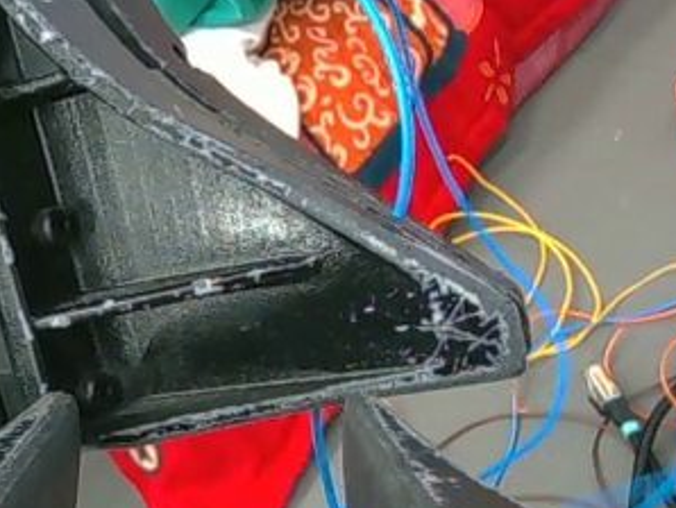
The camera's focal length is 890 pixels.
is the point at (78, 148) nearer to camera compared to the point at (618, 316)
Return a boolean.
true

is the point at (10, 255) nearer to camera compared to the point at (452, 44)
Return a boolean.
true

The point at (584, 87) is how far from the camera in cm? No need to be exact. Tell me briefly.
Around 65 centimeters.

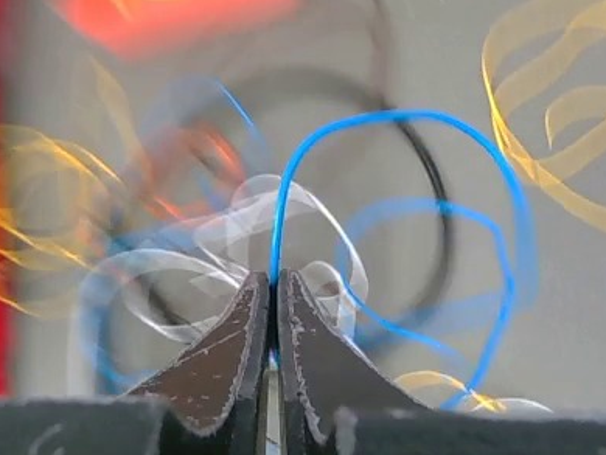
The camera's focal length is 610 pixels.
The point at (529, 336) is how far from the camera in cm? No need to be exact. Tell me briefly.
Around 37 centimeters.

